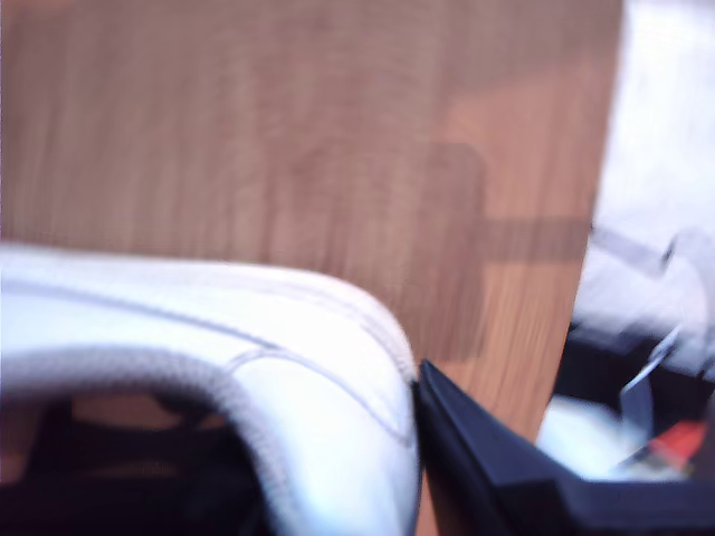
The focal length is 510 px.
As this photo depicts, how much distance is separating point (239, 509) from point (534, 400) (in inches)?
4.74

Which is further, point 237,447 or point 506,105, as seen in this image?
point 506,105

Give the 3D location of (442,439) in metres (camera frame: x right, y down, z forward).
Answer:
(0.016, 0.034, 0.101)

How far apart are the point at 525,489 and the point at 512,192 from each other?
0.350 ft

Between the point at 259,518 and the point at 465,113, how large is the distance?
0.123 meters

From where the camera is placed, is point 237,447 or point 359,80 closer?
point 237,447

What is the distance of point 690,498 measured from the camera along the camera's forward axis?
5.5 cm

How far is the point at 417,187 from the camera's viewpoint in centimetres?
15.6

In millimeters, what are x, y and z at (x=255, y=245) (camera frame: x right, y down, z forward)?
(-34, -7, 160)

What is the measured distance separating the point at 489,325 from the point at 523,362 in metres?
0.016

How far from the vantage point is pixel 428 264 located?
0.159 metres

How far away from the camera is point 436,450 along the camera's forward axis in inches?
4.19

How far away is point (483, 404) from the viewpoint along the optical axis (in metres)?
0.164

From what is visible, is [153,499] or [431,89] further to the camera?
[431,89]

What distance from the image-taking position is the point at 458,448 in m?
0.093

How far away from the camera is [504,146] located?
15.4 centimetres

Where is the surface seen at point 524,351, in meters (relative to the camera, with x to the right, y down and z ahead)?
(0.051, 0.026, 0.162)

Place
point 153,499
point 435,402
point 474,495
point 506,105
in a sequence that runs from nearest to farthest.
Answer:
point 153,499 < point 474,495 < point 435,402 < point 506,105

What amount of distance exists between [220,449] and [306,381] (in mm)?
27

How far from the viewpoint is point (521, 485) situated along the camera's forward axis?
0.069 m

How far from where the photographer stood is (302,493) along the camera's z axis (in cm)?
8.5

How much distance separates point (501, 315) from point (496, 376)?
0.020 meters

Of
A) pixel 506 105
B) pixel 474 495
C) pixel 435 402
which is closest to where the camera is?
pixel 474 495
